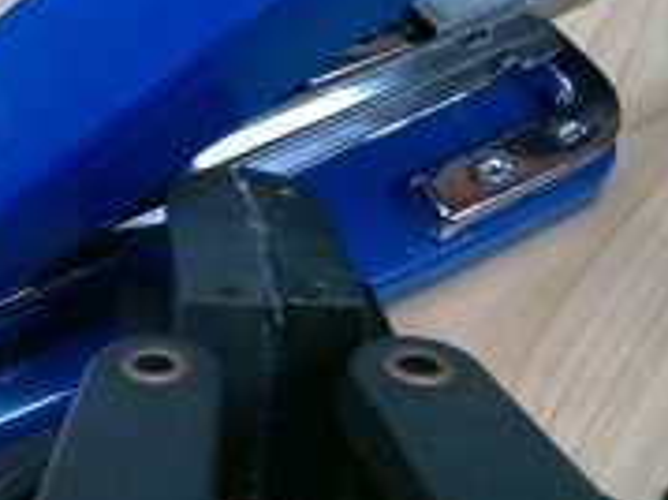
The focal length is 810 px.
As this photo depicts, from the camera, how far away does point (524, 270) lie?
144mm

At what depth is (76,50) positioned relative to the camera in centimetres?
7.9

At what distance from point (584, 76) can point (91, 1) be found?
0.094 m

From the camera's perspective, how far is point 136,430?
0.048 meters

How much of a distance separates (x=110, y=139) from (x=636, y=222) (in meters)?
0.108

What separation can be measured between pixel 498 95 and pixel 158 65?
0.256 feet

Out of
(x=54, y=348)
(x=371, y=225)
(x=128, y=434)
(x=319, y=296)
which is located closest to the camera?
(x=128, y=434)

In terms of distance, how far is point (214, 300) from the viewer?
2.78 inches

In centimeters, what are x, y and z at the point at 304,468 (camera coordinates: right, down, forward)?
(-0.3, 1.8, 6.8)

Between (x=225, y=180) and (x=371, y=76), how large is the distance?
38 millimetres

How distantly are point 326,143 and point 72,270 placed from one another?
4.1 cm

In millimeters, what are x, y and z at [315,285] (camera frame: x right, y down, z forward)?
(-2, 3, 71)

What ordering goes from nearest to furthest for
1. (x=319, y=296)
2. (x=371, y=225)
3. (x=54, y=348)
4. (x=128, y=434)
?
(x=128, y=434)
(x=319, y=296)
(x=54, y=348)
(x=371, y=225)

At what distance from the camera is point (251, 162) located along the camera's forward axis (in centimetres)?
10.3

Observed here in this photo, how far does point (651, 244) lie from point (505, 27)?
0.048m

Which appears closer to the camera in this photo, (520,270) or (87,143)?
(87,143)

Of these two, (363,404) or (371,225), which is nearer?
(363,404)

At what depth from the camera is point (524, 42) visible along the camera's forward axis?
13.7cm

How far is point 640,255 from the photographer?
0.499 feet

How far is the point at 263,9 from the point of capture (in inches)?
3.19

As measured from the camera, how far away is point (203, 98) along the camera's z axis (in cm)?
7.9

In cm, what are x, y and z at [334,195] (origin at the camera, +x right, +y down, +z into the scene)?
(-0.1, -0.8, 12.5)

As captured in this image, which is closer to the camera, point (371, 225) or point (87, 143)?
point (87, 143)
